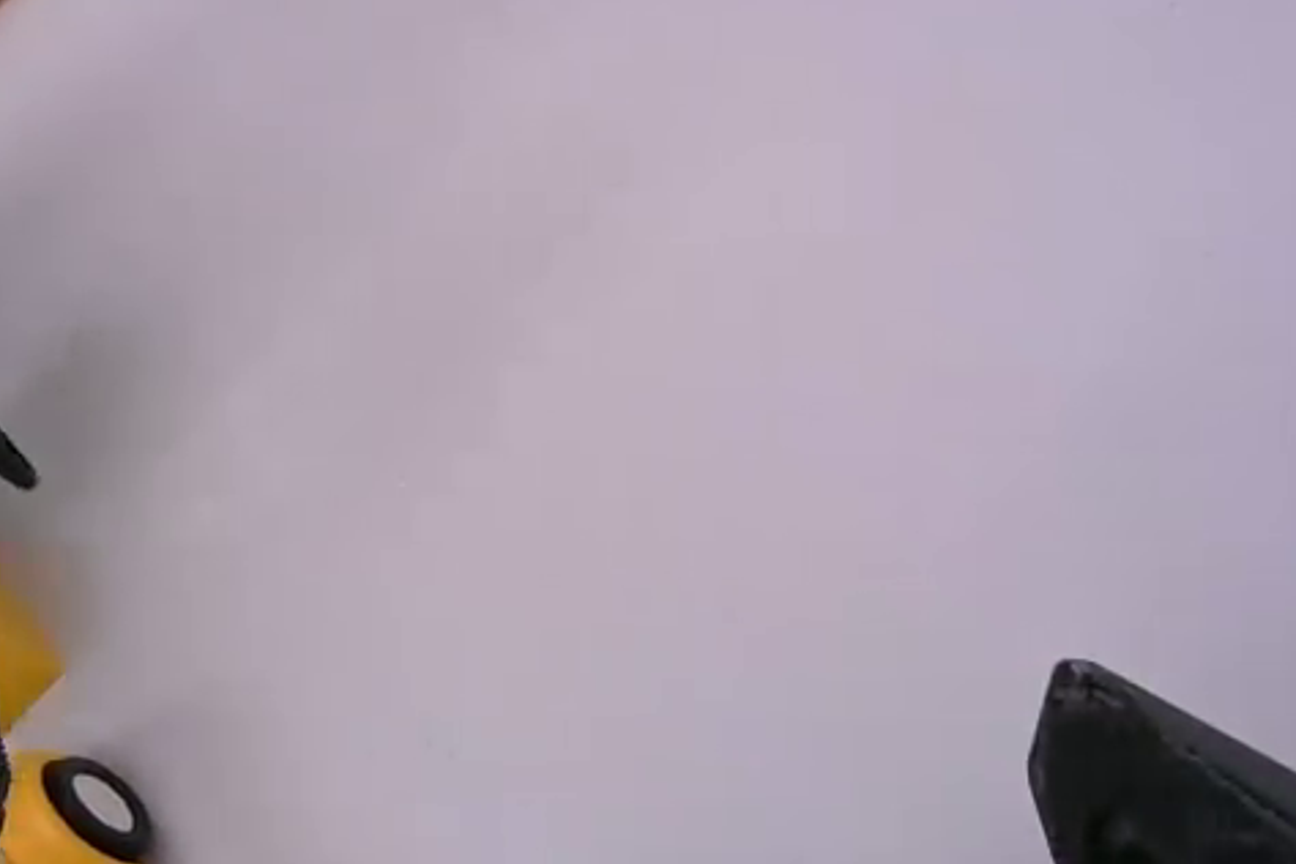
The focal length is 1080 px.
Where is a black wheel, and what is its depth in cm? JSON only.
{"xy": [94, 799], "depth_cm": 22.9}
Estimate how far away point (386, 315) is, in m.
0.289
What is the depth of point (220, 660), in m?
0.253
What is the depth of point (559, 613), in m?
0.228
